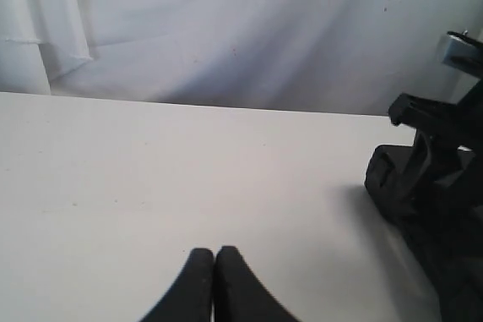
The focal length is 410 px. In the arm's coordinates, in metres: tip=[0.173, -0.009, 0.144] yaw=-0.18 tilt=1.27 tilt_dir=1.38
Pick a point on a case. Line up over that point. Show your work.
Case: pixel (459, 294)
Spot straight below the gripper: below the picture
Offset right in the picture ≈ 0.185 m
Offset up in the picture ≈ 0.116 m
Picture right, in the arm's axes = (cos(yaw), sin(yaw)) = (cos(-0.18), sin(-0.18)) = (0.984, -0.179)
Picture up, in the arm's axes = (-sin(yaw), cos(yaw)) = (0.179, 0.984)
Move = offset right * picture right + offset up * picture up = 0.185 * (0.984, -0.179) + 0.116 * (0.179, 0.984) = (0.203, 0.081) m
Goal = tip + move = (0.173, -0.009) + (0.203, 0.081) = (0.376, 0.072) m
Length of the move = sqrt(0.203^2 + 0.081^2) = 0.219 m
Lined up to begin with (within 0.02 m)? 0.219 >= 0.02, so no
